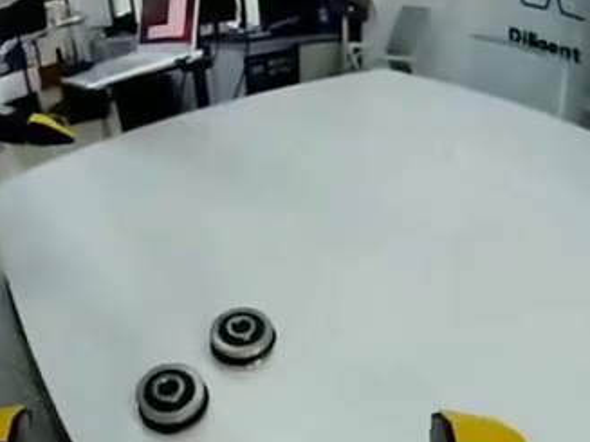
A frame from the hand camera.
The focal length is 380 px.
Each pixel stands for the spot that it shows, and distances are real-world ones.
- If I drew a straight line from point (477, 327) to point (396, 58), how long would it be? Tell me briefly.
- The estimated distance from point (396, 58) to point (477, 327) is 217.2 centimetres.
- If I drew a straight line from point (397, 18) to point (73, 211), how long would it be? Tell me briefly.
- The estimated distance from point (73, 211) to point (397, 18) is 238.7 centimetres.
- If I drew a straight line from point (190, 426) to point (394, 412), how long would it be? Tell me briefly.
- The estimated distance from point (394, 412) to point (190, 426) is 12.5 centimetres.
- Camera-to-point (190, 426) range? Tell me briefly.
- The image puts point (190, 426) at a depth of 19.8 centimetres.
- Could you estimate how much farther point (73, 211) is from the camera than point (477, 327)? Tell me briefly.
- The range offset of point (73, 211) beyond point (477, 327) is 14.3 centimetres.
